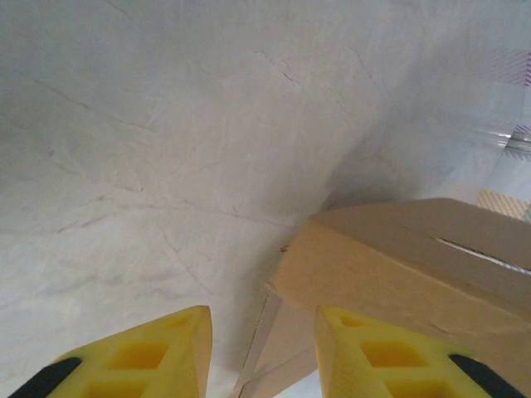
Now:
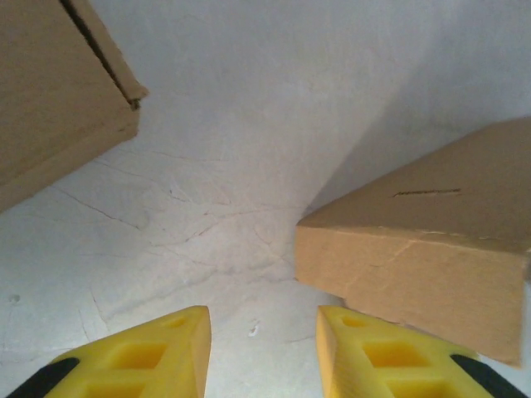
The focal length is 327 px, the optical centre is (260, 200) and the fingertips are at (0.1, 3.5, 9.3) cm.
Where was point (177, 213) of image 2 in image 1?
[53, 188]
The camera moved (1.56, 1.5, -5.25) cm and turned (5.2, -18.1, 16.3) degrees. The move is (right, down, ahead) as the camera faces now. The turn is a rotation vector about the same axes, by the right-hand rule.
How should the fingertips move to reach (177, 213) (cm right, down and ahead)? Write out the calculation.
Same point in image 1: (53, 188)
Lens distortion: small
Without the rotation = (53, 188) rotated by (-5.2, 18.1, -16.3) degrees = (183, 255)
Shift in y = 255 - 213 = 42 px
Pixels from centre = 255 - 200 = 55 px
Depth = (focal length · move down - pixels from centre · move ahead) / shift = (327 · 1.5 - 55 · (-5.25)) / 42 = (490.5 - (-288.75)) / 42 = 779.25 / 42 = 18.6 cm
Right of the camera = (x - centre x) · depth / focal length = (177 - 260) · 18.6 / 327 = -4.7 cm
Down from the camera = (y - centre y) · depth / focal length = (213 - 200) · 18.6 / 327 = 0.7 cm
From the fingertips = (right, down, depth) - fingertips = (-4.7, 0.7, 18.6) - (0.1, 3.5, 9.3) = (-4.8, -2.8, 9.3) cm
Is that point where the fingertips would close? no
